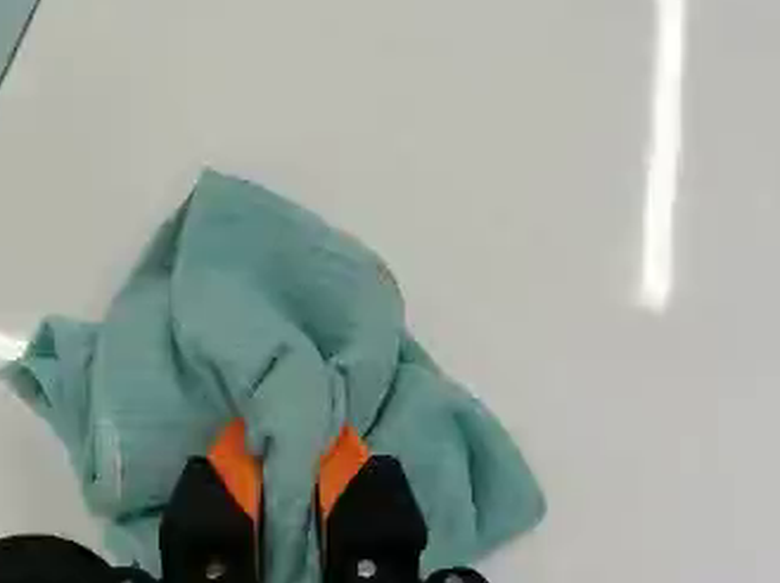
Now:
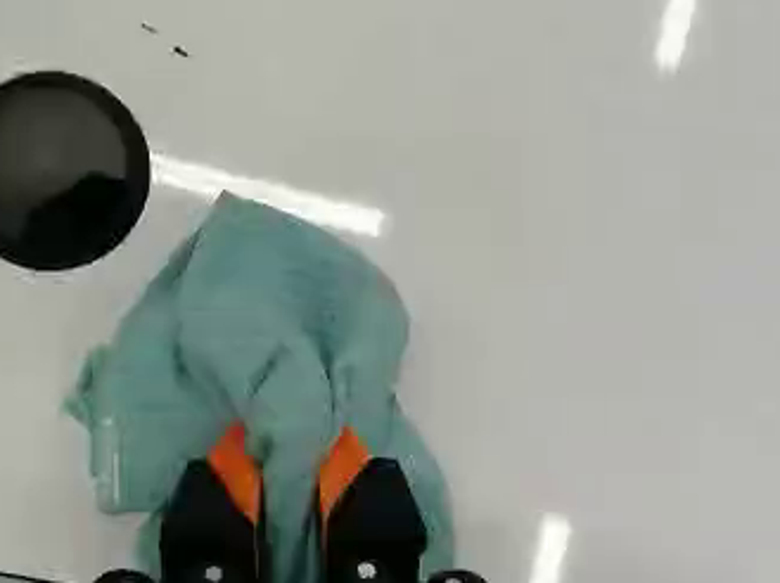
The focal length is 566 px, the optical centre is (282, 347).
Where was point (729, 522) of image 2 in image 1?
out of view
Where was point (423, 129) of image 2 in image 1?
out of view
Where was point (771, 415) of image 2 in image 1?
out of view
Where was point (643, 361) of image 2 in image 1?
out of view
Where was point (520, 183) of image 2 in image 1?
out of view
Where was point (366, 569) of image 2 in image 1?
on the gripper
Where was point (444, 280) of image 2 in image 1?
out of view
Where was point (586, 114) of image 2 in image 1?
out of view
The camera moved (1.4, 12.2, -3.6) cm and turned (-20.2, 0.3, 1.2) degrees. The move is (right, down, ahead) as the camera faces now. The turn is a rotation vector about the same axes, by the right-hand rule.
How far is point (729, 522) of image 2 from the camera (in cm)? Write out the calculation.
In image 1: out of view, so can't triangulate
Depth by eye ≈ 26.7 cm
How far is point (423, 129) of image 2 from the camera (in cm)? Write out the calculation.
In image 1: out of view, so can't triangulate
Depth by eye ≈ 26.1 cm
